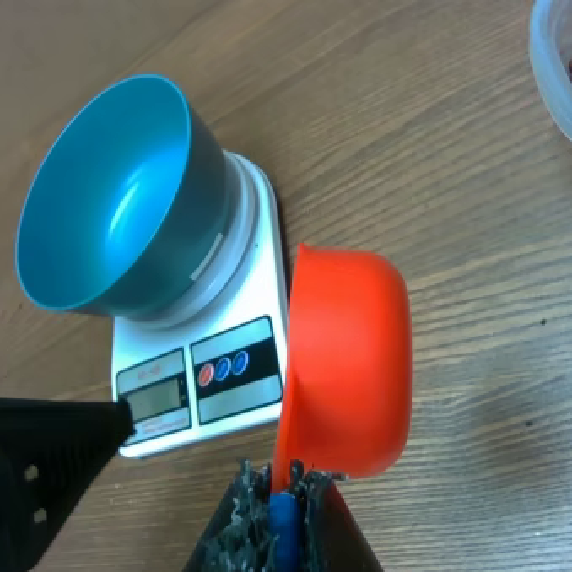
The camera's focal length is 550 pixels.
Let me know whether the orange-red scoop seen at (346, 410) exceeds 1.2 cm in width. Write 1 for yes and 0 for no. 1
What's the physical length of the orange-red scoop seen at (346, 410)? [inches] About 2.1 in.
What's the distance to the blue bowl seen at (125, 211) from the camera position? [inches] About 16.9 in.
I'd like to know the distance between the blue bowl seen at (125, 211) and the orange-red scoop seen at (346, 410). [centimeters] About 35.2 cm.
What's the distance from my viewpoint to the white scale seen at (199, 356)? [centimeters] About 36.9 cm.
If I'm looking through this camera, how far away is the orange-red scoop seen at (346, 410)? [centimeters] About 12.3 cm.
